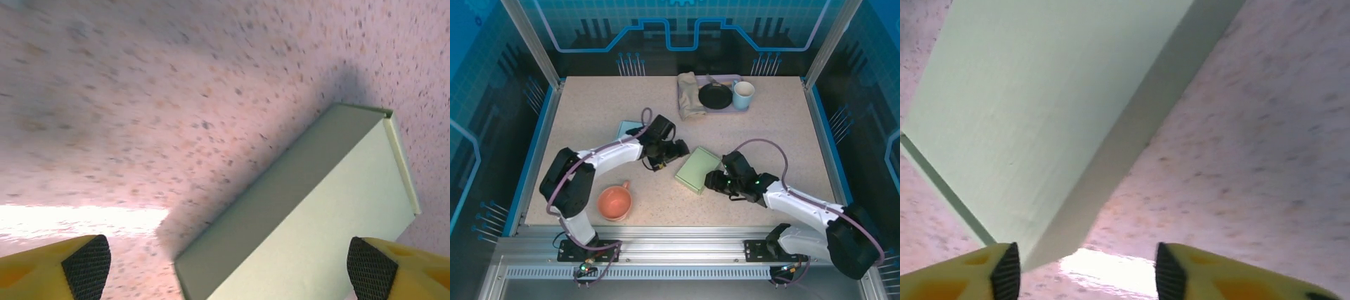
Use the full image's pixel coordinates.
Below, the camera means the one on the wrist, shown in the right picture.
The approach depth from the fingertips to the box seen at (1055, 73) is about 5.4 cm.
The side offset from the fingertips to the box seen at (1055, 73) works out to 1.2 cm to the left.
